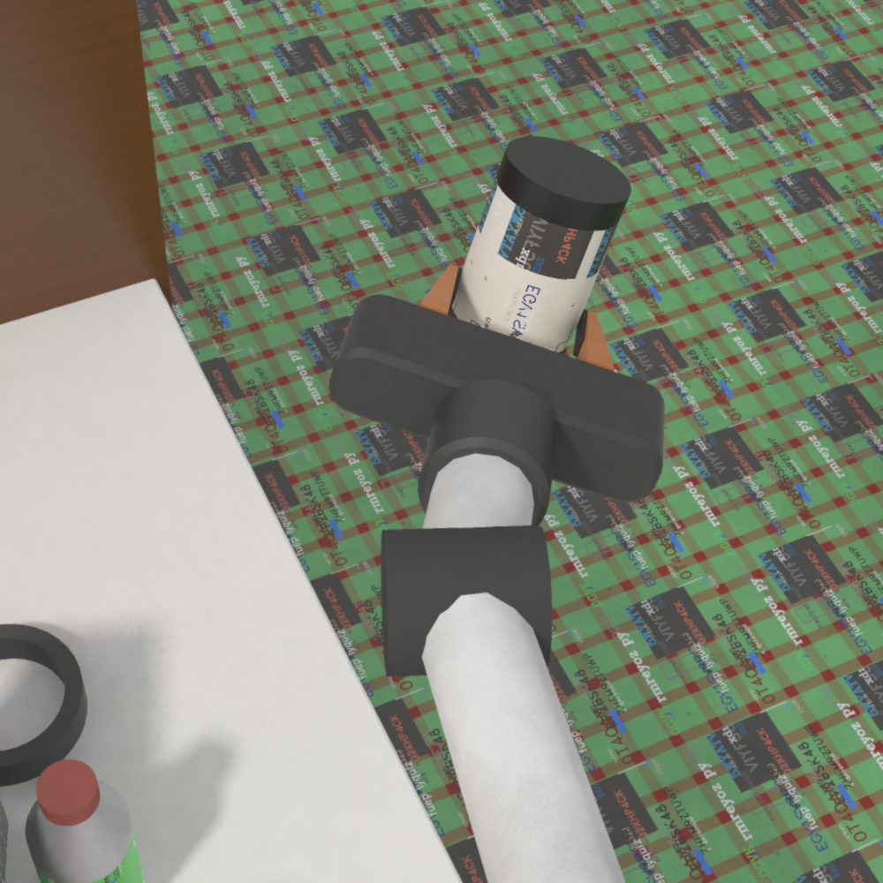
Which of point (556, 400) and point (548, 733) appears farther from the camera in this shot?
point (556, 400)

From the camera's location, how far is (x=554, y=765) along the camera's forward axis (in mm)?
559

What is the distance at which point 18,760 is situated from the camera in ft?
3.205

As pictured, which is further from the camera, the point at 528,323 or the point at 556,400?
the point at 528,323

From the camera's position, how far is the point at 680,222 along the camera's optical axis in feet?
8.466

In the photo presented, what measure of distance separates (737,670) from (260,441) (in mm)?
699

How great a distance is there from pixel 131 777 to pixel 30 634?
108mm

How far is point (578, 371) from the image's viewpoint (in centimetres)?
77.5

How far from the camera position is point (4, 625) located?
3.385 feet

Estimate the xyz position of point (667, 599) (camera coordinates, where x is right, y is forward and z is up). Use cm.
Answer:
(28.7, 215.9, -20.2)

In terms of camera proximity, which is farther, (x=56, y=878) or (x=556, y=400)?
(x=56, y=878)

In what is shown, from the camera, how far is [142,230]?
1207mm

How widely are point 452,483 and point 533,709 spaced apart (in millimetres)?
128

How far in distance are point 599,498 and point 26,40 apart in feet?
4.380

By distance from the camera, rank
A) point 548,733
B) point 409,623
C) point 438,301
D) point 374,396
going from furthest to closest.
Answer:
point 438,301 > point 374,396 > point 409,623 > point 548,733

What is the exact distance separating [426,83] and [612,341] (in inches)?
23.94

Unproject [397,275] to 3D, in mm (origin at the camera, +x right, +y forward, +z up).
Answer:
(-64, 2487, 244)

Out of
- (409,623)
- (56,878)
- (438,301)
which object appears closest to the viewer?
(409,623)

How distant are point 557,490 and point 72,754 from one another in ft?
4.296

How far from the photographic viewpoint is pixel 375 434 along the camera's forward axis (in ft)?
7.553

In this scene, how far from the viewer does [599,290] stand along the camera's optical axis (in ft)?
8.159

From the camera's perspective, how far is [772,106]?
9.042ft

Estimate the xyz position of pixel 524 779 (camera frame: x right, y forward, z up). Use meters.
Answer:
(0.027, 0.553, -0.110)
